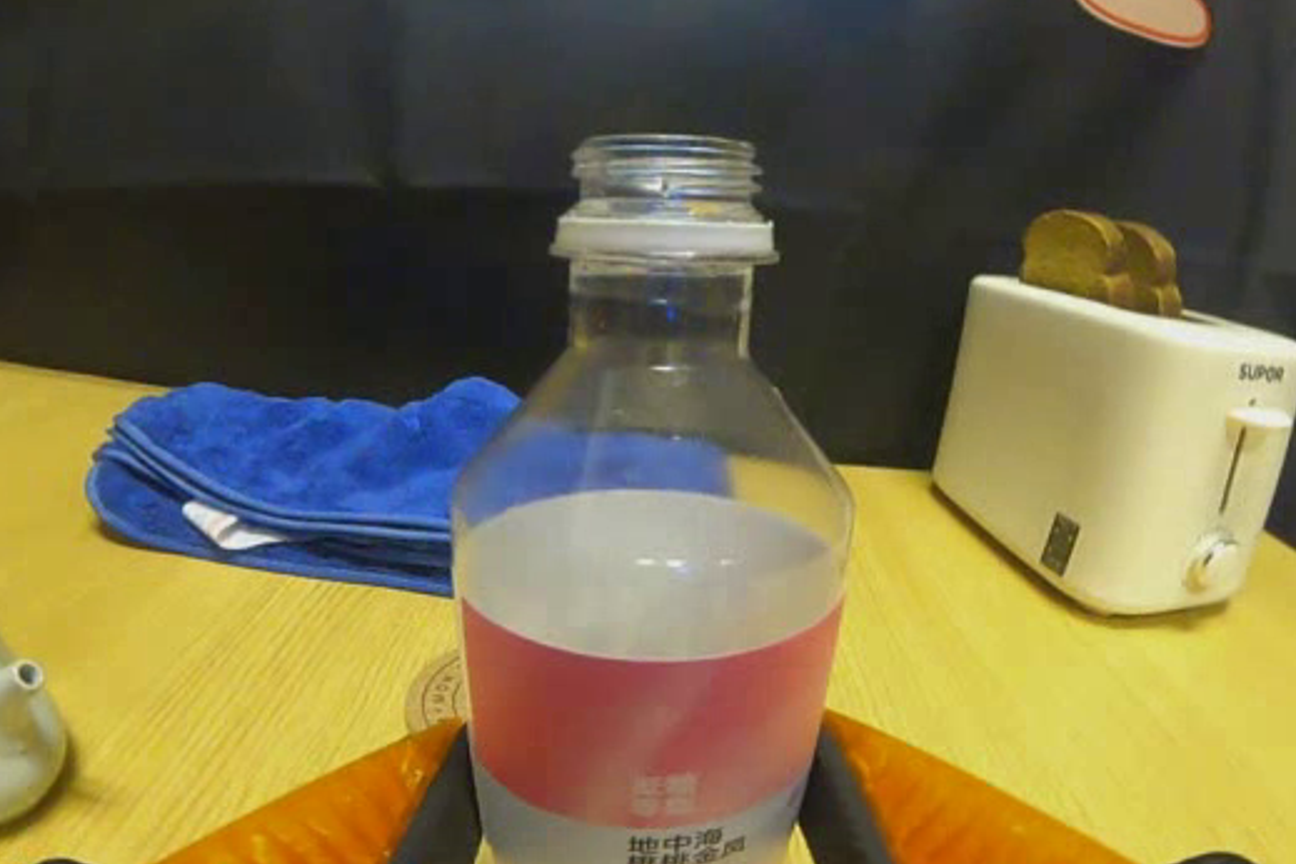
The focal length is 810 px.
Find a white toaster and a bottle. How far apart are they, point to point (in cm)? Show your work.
White toaster: at (1119, 408), depth: about 31.9 cm
Bottle: at (655, 495), depth: about 8.9 cm
Gap across the image: about 21.9 cm
Depth gap = 31.9 - 8.9 = 23.0 cm
Total distance = sqrt(gap across the image^2 + depth gap^2) = sqrt(21.9^2 + 23.0^2) = 31.8 cm
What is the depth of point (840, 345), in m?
0.525
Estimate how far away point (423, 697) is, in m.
0.243
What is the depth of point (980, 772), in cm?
22.3
